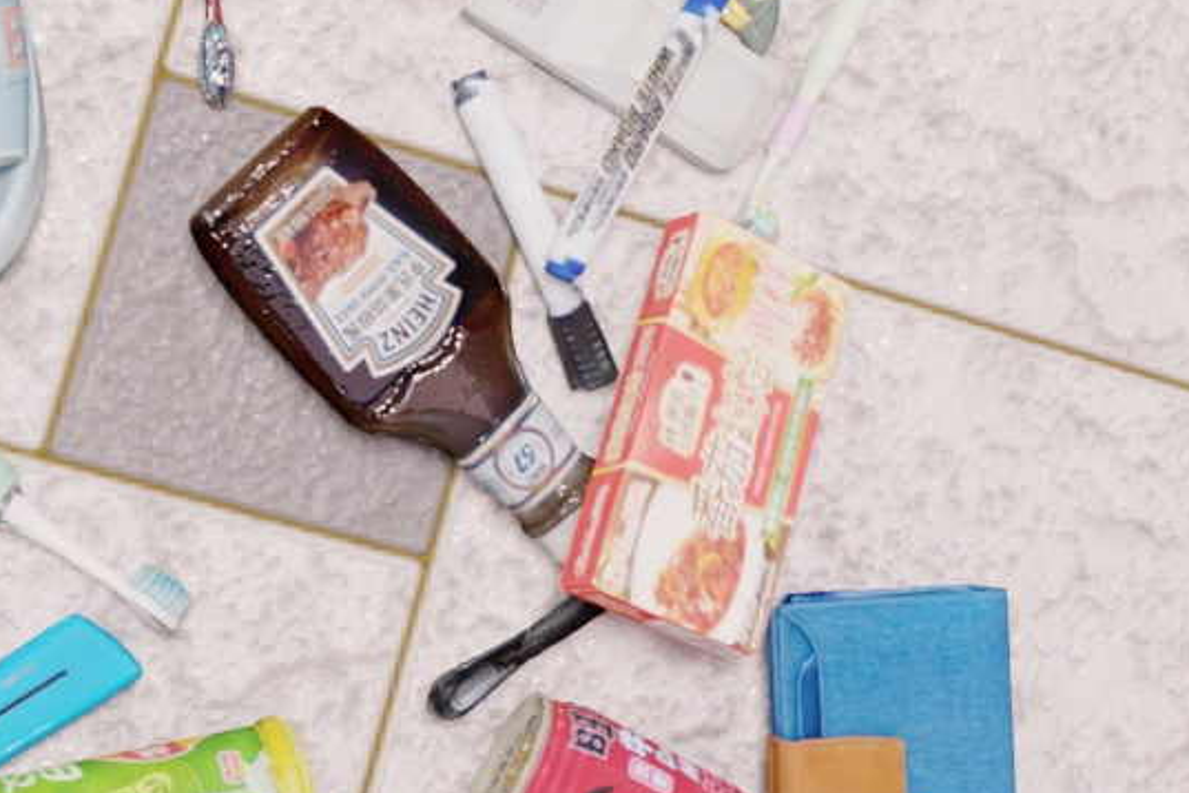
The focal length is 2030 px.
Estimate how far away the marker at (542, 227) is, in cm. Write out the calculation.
Edge pixels: (467, 74), (598, 389)
True size across the view ≈ 13.1 cm
Size in pixels = √((598 − 467)² + (389 − 74)²) = 341 px
Distance = focal length × true size / size in pixels = 2030 × 13.1 / 341 = 78.0 cm
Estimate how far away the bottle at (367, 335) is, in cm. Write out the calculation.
Edge pixels: (234, 172), (572, 532)
True size across the view ≈ 18.4 cm
Size in pixels = √((572 − 234)² + (532 − 172)²) = 494 px
Distance = focal length × true size / size in pixels = 2030 × 18.4 / 494 = 75.6 cm
